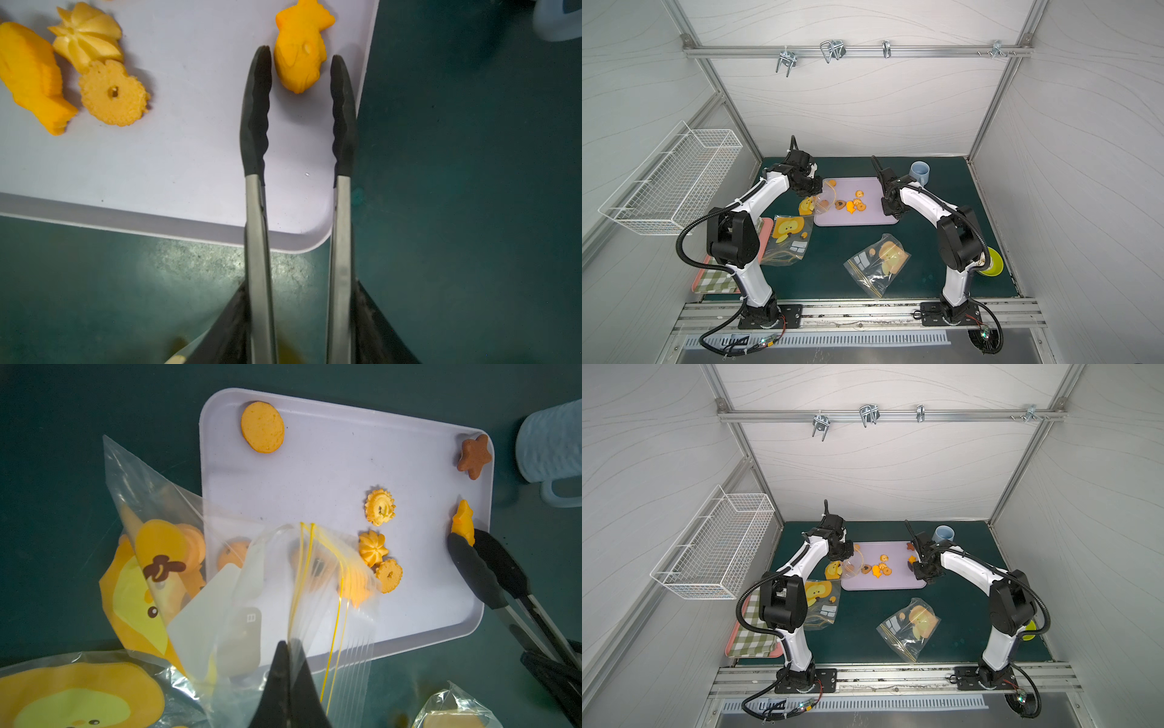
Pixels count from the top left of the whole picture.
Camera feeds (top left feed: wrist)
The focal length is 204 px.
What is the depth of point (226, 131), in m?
0.162
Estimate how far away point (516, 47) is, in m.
0.164
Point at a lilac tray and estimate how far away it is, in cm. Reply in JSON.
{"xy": [188, 163], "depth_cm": 16.5}
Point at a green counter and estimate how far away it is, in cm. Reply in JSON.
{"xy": [472, 188], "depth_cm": 18.0}
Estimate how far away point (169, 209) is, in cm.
17.0
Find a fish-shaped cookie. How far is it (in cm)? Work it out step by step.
Pixel: (299, 54)
Endpoints: (275, 45), (325, 47)
Size in the image = sqrt((325 - 275)^2 + (47 - 45)^2) = 50 px
Actual size ≈ 3.5 cm
Depth = focal length * actual size / size in the image = 204 * 3.5 / 50 = 14.3 cm
